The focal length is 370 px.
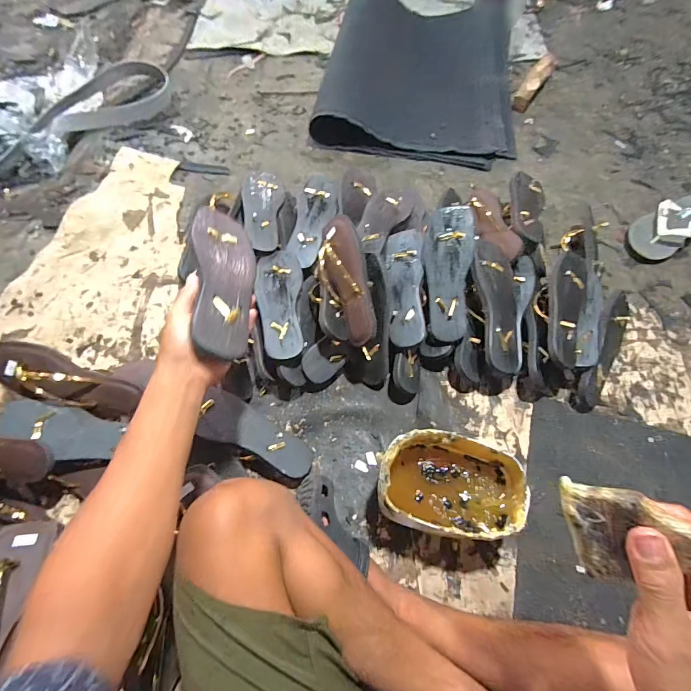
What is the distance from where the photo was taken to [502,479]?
57.5 cm

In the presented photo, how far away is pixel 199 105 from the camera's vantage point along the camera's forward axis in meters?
1.079

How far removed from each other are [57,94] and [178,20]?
484 millimetres

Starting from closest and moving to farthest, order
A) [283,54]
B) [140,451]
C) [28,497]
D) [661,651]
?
[661,651], [140,451], [28,497], [283,54]

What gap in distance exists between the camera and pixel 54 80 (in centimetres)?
118.4

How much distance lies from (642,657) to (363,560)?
0.321m

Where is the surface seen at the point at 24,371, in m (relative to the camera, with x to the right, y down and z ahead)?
(-0.504, 0.041, 0.584)

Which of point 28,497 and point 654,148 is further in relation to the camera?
point 654,148

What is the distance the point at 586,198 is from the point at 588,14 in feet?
3.013

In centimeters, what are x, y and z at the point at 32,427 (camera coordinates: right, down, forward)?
(-49.0, 12.8, 58.0)

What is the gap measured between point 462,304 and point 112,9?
180.3 cm

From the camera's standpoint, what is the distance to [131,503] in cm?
31.9

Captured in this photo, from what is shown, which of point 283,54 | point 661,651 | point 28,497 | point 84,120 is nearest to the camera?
point 661,651

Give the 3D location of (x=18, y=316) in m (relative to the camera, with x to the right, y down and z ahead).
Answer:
(-0.656, -0.058, 0.745)

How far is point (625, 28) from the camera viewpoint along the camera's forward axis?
124.6 centimetres

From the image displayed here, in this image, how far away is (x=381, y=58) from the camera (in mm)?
1086

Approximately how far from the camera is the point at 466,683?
0.418 m

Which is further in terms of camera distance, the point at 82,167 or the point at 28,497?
the point at 82,167

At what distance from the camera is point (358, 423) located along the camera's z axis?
657 mm

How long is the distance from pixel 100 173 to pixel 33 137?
259 mm

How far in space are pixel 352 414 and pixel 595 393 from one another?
422mm

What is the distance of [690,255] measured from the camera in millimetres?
844
